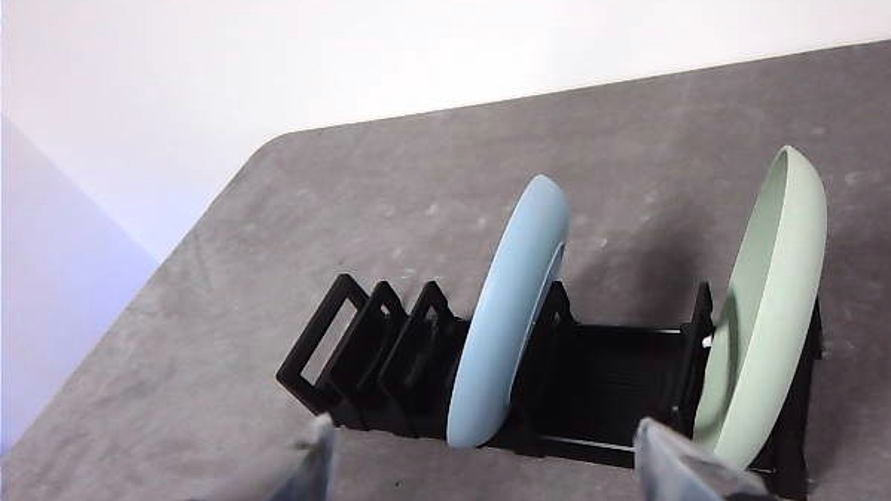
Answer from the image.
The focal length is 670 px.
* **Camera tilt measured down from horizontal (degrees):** 37 deg
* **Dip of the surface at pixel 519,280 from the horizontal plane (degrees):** 84 deg
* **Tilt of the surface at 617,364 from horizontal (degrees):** 0 deg
